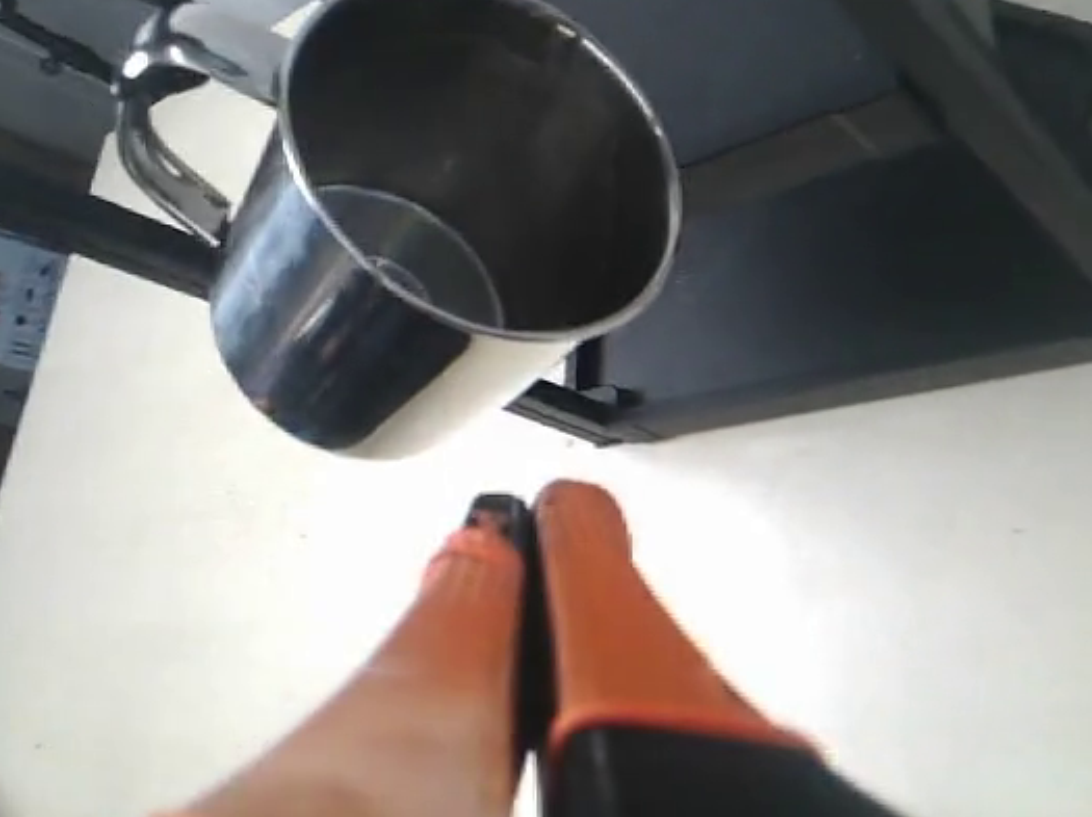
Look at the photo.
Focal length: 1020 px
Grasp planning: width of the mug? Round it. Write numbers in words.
four inches
